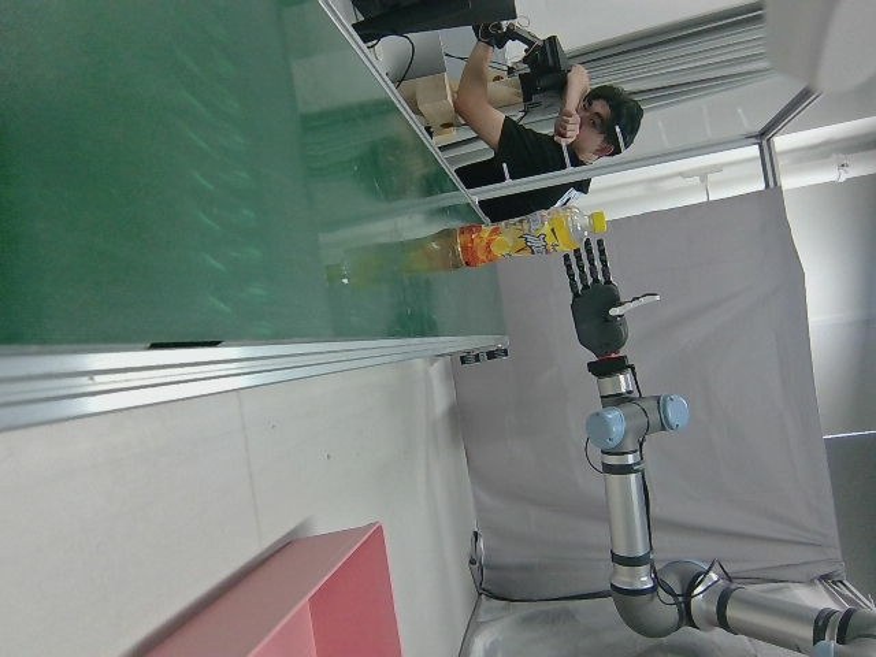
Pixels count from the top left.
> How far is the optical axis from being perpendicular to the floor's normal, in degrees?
11°
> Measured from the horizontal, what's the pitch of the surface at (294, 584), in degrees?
89°
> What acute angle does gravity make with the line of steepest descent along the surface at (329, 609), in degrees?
1°
